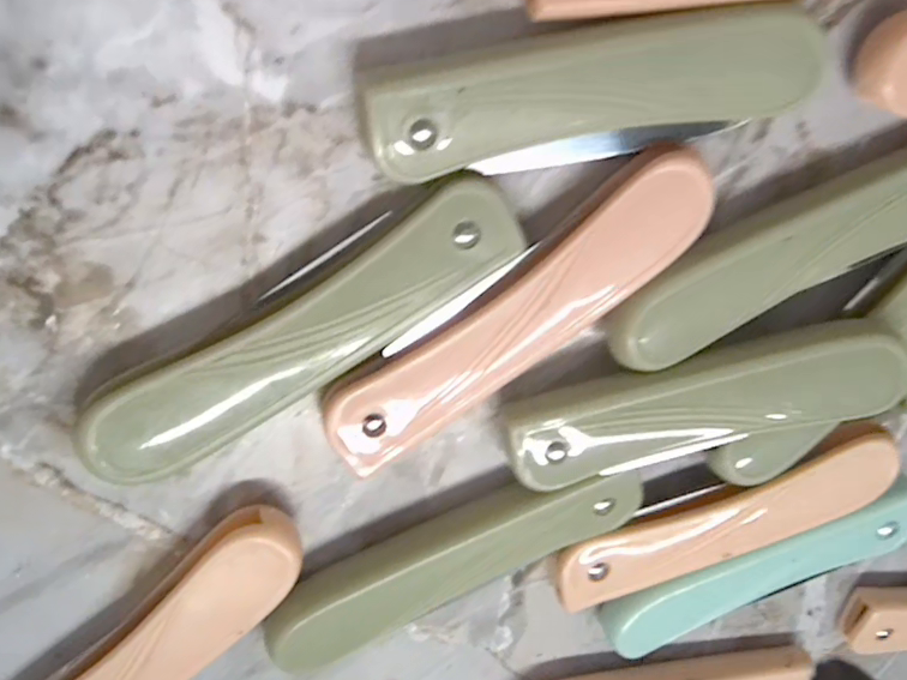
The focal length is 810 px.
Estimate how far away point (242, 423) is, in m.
0.165
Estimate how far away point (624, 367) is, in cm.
19.5
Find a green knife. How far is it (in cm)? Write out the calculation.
Pixel: (485, 539)
Opposite edges: (266, 644), (618, 476)
Size in the image = sqrt((618 - 266)^2 + (644 - 476)^2) = 390 px
True size ≈ 9.1 cm
Depth = focal length * true size / size in the image = 810 * 9.1 / 390 = 18.9 cm
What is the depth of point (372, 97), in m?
0.149
